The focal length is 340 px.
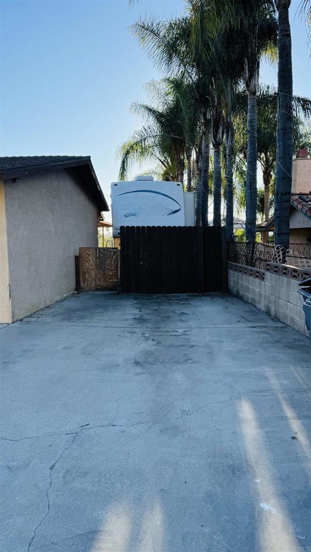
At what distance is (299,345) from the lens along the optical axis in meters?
5.09

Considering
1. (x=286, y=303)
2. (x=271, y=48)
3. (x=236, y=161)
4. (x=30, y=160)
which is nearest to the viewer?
(x=286, y=303)

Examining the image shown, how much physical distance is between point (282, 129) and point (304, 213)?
2767 mm

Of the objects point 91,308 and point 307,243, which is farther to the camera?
point 307,243

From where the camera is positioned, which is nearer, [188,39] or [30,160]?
[30,160]

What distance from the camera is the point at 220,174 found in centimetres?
1319

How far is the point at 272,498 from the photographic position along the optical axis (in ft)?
6.77

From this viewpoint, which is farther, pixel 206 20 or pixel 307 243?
pixel 307 243

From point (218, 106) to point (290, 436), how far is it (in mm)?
12280

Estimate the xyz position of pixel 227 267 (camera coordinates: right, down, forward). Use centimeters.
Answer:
(220, -26, 1038)

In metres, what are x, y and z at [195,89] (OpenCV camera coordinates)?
(1.52, -7.06, 12.82)

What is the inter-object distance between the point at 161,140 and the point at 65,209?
10114 mm

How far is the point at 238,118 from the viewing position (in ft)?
47.0

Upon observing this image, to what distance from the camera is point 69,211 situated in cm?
1055

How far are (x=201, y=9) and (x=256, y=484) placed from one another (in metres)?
10.1

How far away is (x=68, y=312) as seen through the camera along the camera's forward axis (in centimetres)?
770

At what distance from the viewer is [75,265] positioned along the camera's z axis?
1087 centimetres

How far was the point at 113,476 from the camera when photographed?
7.51 ft

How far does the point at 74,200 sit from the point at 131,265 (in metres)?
2.94

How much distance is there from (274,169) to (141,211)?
40.2 ft

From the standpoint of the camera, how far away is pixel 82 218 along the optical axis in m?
12.2

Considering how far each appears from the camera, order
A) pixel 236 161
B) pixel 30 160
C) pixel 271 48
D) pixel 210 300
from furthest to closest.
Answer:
pixel 236 161
pixel 271 48
pixel 210 300
pixel 30 160

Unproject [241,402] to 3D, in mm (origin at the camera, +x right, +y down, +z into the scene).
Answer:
(834, 1239, 3309)
